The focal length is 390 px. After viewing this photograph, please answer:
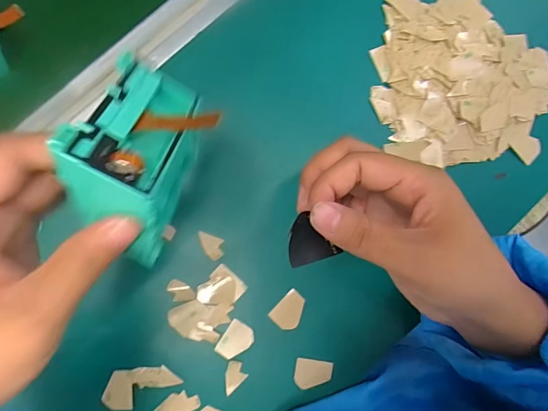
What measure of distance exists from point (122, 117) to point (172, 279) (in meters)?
0.168

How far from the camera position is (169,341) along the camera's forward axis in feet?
1.036

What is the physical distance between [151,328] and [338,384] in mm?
155

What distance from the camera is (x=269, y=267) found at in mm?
320

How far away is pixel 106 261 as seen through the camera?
0.180m

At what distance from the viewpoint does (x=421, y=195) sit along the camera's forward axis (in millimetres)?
197

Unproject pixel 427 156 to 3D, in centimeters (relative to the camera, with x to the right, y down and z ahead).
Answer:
(12.9, -4.1, 32.0)

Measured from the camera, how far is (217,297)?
12.50 inches

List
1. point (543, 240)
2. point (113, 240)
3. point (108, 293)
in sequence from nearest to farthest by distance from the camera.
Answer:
1. point (113, 240)
2. point (108, 293)
3. point (543, 240)

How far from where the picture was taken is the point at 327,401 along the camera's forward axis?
305mm

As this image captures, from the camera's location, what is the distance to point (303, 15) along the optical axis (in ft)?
1.114

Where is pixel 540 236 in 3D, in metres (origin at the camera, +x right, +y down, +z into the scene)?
(0.831, 0.096, 1.171)

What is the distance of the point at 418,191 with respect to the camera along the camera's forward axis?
0.198 meters

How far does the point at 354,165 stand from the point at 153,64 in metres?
0.205

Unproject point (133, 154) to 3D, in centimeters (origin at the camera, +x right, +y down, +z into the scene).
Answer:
(-6.2, -2.2, 17.6)

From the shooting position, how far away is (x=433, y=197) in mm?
195

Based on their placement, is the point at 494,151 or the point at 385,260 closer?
the point at 385,260

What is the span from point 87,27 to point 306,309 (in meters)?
0.331

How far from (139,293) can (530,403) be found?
0.954 feet

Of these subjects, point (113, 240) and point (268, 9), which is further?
point (268, 9)

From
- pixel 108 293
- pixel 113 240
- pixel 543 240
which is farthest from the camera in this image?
pixel 543 240

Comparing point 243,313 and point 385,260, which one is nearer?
point 385,260

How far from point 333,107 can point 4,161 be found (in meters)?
0.242
